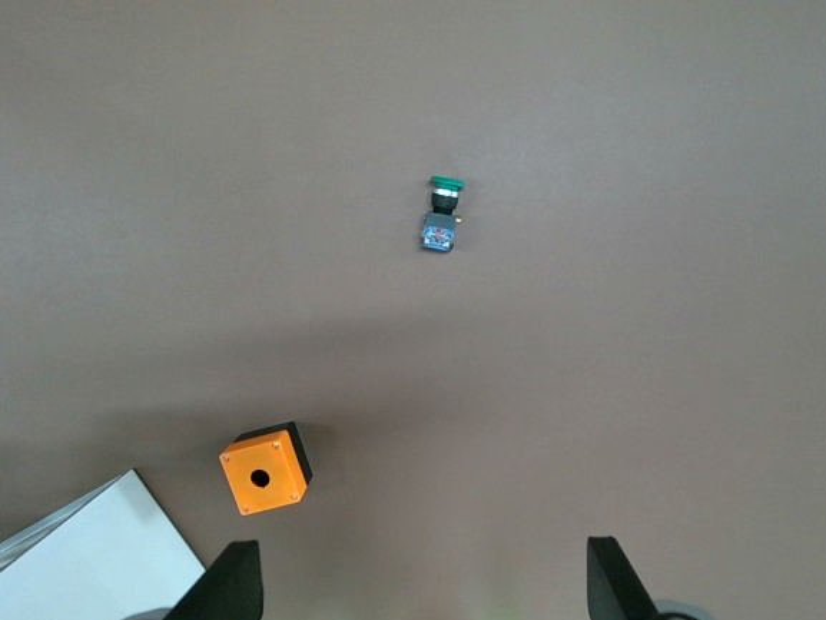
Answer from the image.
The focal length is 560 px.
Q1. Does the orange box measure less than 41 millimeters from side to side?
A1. Nope.

